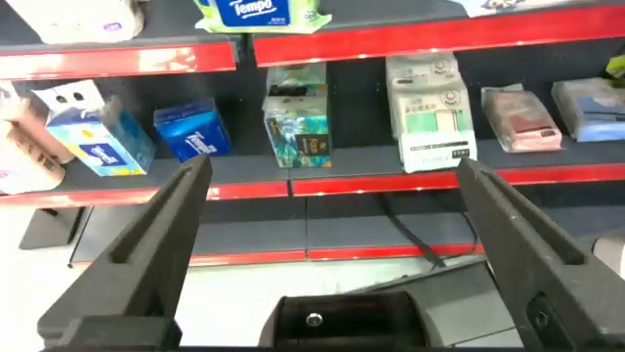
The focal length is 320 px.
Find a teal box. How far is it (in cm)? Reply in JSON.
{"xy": [101, 133], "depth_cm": 75.0}
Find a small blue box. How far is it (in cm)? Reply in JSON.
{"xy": [187, 123], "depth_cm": 77.1}
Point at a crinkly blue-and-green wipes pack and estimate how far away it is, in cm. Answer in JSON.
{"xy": [232, 16], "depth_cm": 43.3}
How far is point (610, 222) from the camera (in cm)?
104.9
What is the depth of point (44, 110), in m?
0.835
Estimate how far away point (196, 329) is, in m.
1.126
